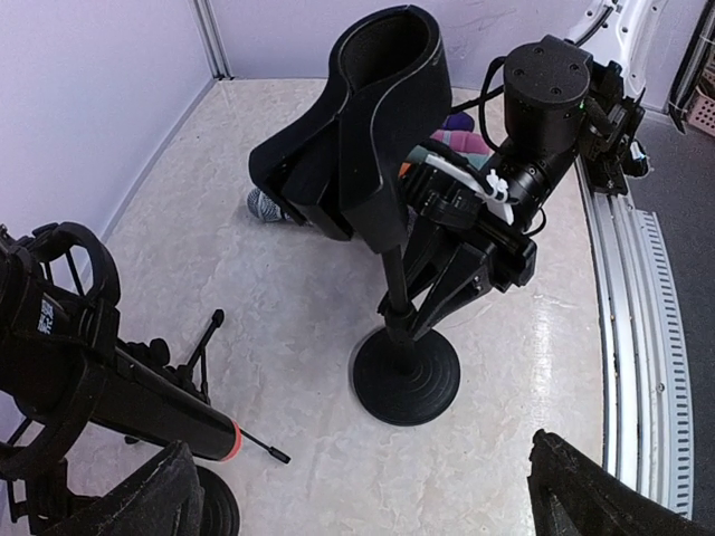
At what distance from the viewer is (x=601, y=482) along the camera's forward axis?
0.206 ft

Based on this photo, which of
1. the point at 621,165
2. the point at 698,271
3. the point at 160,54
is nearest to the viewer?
the point at 698,271

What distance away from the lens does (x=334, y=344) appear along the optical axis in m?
0.42

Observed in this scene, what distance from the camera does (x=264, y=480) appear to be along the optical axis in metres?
0.35

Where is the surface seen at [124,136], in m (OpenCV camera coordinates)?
(-0.399, -0.225, 0.567)

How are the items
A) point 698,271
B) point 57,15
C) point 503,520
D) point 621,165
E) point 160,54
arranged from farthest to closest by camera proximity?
point 160,54 > point 621,165 > point 698,271 > point 57,15 > point 503,520

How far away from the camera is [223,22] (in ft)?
2.32

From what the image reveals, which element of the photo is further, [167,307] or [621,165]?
[621,165]

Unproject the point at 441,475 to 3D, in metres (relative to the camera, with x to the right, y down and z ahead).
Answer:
(0.081, 0.200, 0.342)

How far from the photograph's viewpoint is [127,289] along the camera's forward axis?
1.582ft

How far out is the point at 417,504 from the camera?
32.9cm

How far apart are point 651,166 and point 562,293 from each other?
0.35m

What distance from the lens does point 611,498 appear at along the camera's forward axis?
0.188 ft

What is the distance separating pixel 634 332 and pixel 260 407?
448 millimetres

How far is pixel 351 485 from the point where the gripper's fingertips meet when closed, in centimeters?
29.5

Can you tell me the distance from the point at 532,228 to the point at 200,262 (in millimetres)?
442

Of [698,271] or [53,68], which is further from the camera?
[698,271]

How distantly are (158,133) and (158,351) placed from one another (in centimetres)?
55.0

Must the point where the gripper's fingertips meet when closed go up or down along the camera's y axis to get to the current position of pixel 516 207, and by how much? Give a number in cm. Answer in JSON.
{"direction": "up", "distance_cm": 9.4}

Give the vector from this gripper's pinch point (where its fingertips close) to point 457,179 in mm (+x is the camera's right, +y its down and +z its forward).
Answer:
(52, -99, 111)

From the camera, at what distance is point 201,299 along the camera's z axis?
0.47 meters

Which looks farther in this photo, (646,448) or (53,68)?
(53,68)

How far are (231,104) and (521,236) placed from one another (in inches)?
25.26

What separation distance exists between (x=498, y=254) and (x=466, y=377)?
0.606ft

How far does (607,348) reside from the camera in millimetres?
392

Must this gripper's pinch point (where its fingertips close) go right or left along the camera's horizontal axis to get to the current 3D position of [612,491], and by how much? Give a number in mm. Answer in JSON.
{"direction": "right", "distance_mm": 50}

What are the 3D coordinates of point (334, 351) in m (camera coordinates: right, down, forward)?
(-0.026, 0.089, 0.421)
